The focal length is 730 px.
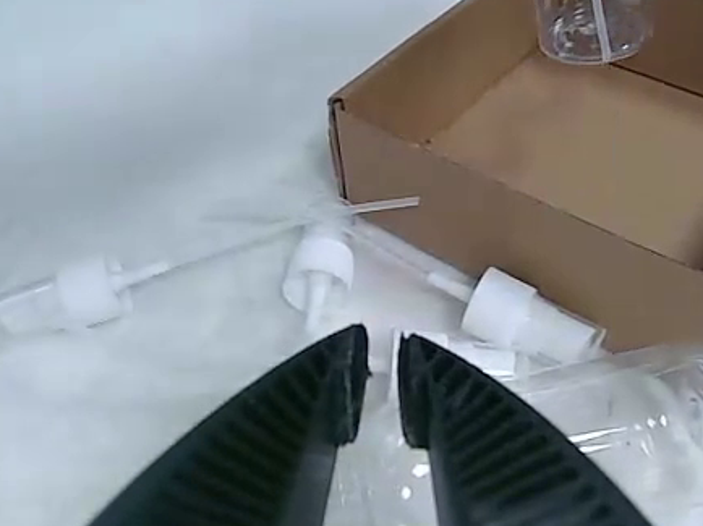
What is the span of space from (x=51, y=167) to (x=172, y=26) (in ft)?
0.368

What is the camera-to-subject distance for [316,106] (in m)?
0.337

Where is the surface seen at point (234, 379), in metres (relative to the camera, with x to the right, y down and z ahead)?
(-0.038, 0.038, 0.245)

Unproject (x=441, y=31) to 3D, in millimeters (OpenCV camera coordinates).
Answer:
(37, -94, 293)

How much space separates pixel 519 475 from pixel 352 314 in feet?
0.547

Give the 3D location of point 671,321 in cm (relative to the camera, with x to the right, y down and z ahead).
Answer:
(9.7, 1.8, 21.9)

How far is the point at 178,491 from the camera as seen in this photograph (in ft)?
0.313

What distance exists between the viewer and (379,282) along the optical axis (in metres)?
0.271

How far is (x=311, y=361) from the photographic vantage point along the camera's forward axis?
128 mm

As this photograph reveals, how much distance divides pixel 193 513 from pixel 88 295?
19.4cm

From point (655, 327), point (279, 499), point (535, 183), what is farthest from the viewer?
point (535, 183)

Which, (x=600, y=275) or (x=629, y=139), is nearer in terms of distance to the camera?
(x=600, y=275)

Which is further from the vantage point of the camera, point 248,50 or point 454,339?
point 248,50

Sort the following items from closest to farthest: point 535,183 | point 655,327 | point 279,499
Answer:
point 279,499 < point 655,327 < point 535,183

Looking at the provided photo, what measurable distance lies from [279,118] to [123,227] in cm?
8.5

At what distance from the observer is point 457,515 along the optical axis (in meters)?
0.094

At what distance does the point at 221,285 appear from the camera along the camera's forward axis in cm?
27.3

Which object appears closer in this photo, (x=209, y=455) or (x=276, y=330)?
(x=209, y=455)

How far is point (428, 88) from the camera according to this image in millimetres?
305

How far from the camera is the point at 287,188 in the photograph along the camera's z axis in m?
0.305

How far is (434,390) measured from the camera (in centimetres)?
12.2

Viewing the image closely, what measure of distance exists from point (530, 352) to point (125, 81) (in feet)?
0.779

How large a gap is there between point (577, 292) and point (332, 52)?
190 mm
